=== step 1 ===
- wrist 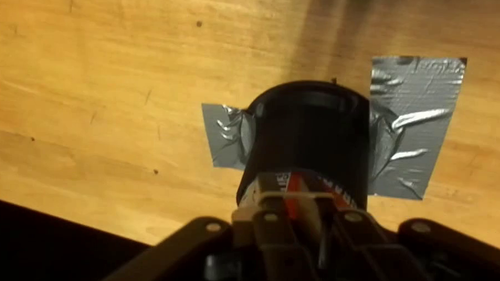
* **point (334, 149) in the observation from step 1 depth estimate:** 24cm.
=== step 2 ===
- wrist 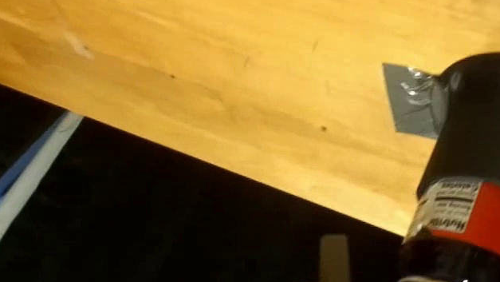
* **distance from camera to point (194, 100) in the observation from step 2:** 51cm.
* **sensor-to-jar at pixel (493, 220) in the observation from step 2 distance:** 25cm.
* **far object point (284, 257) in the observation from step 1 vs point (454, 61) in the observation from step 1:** Point (454, 61) in the observation from step 1.
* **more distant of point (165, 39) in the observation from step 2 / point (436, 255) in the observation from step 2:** Point (165, 39) in the observation from step 2.
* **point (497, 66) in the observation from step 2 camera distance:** 29cm.
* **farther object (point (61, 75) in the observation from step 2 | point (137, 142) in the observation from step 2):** Point (137, 142) in the observation from step 2.
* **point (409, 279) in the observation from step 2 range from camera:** 26cm.
